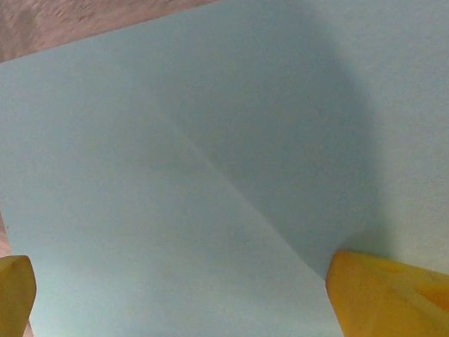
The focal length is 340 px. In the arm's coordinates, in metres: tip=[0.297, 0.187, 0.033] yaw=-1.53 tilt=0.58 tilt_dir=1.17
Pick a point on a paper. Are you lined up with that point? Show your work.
Paper: at (187, 161)
Where the gripper would land: (214, 239)
Gap right in the image ≈ -0.009 m
Gap up in the image ≈ 0.025 m
Image right, in the arm's axes = (cos(yaw), sin(yaw)) = (cos(-1.53), sin(-1.53)) = (0.041, -0.999)
Image up, in the arm's axes = (-sin(yaw), cos(yaw)) = (0.999, 0.041)
Move = gap right · image right + gap up · image up = -0.009 · (0.041, -0.999) + 0.025 · (0.999, 0.041) = (0.025, 0.010) m
Target = tip + move = (0.297, 0.187) + (0.025, 0.010) = (0.322, 0.197) m
Distance to move = √(0.025² + 0.010²) = 0.027 m
Lined up (within 0.02 m)? 0.027 ≥ 0.02, so no
